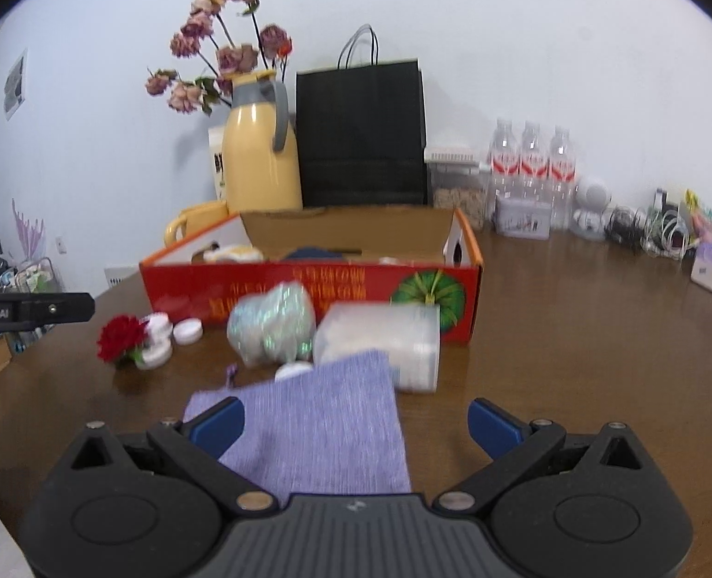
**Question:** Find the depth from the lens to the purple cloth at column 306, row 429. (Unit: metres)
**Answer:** Approx. 0.188 metres.

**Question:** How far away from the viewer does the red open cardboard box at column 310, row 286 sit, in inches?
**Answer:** Approx. 10.8 inches.

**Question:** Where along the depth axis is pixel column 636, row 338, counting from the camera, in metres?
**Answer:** Approx. 0.259 metres.

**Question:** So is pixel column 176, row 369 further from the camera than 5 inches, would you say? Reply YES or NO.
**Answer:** YES.

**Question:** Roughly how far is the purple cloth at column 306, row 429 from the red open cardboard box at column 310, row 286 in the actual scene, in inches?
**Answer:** Approx. 4.8 inches.

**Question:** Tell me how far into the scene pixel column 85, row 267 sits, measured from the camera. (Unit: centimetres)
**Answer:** Approx. 117.9 centimetres.

